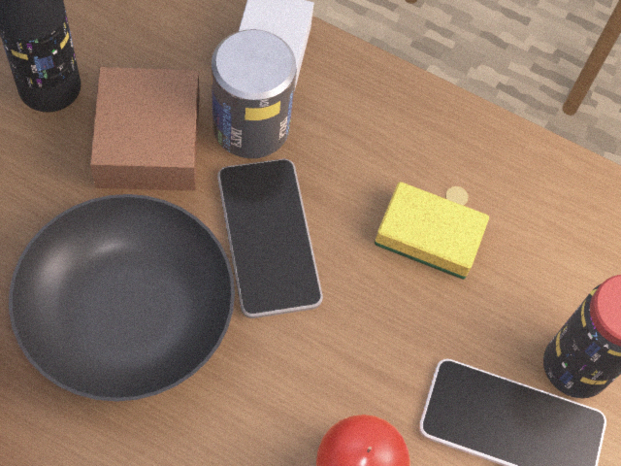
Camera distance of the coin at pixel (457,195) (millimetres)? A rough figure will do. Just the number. 1001
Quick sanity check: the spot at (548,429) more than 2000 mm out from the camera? nope
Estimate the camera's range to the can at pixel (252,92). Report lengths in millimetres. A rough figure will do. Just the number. 907
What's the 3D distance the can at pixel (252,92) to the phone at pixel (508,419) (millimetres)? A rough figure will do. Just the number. 355
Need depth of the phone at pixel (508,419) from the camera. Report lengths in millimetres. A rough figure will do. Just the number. 903
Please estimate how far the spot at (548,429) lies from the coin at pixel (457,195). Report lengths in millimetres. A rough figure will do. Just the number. 235
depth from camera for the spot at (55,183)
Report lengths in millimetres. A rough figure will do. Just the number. 978
